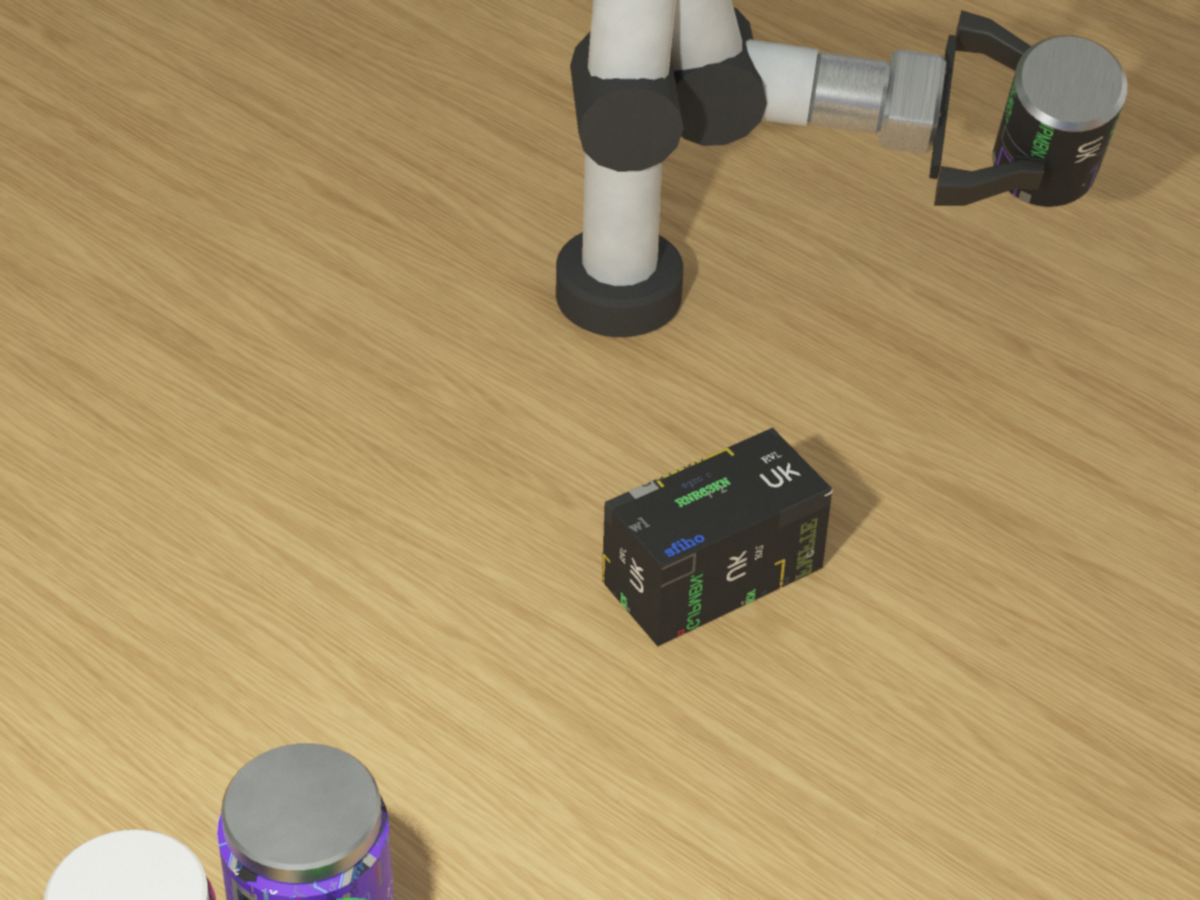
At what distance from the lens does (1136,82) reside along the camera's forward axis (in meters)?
1.97

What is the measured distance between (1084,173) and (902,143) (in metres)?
0.12

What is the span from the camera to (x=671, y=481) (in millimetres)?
1534

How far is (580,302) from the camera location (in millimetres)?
1722

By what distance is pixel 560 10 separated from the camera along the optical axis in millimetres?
2019

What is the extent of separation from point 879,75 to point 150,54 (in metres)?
0.62

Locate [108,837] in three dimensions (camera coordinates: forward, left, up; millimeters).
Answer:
(1248, 246, -194)

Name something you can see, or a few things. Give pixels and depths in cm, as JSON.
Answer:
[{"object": "can", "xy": [1062, 115], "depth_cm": 162.5}, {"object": "jar", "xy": [304, 828], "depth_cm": 126.6}]

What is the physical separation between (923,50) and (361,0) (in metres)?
0.46

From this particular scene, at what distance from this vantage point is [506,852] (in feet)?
4.67

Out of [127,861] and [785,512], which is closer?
[127,861]

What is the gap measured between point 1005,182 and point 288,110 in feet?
1.89

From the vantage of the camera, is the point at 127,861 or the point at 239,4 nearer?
the point at 127,861

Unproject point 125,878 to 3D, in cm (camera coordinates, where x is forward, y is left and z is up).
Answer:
(123.0, 23.5, -21.2)

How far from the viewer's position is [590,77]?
1619 millimetres

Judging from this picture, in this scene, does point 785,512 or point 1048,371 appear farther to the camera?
point 1048,371

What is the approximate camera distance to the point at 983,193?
5.466 feet

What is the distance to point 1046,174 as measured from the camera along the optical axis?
167.9 cm
